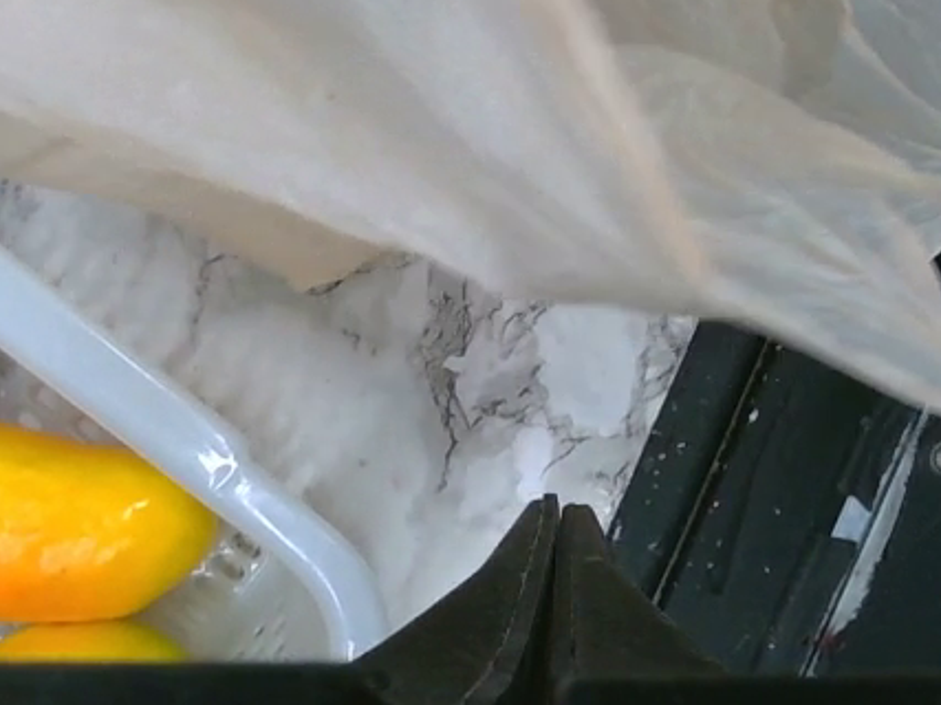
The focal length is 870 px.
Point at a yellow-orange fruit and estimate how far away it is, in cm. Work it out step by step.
Pixel: (18, 521)
Edge pixels: (49, 624), (54, 437)
Size in the image = sqrt((54 - 49)^2 + (624 - 437)^2) = 187 px
Actual size ≈ 5.3 cm
Depth = focal length * actual size / size in the image = 870 * 5.3 / 187 = 24.7 cm
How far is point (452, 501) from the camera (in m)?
0.301
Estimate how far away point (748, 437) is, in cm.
31.5
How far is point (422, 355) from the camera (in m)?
0.294
